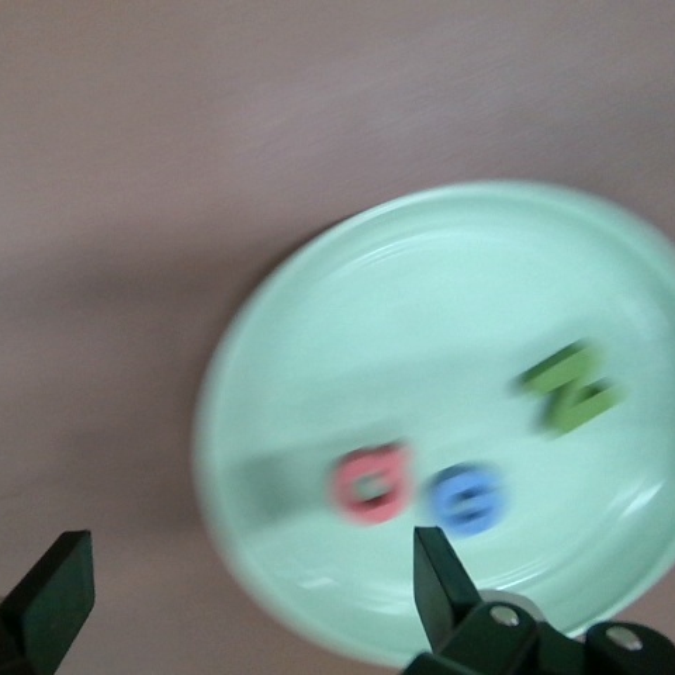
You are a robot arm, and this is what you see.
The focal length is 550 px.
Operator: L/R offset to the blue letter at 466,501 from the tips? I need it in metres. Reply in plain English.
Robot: With respect to the gripper tips, the lateral displacement of the blue letter at 466,501 is 0.086 m right.
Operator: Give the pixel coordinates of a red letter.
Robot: 369,484
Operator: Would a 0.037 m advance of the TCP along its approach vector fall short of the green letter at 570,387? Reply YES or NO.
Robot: YES
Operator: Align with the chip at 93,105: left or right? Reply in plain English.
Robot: I can't answer that: there isn't a chip in the photo.
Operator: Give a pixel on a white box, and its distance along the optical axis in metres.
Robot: I can't find the white box in this picture.
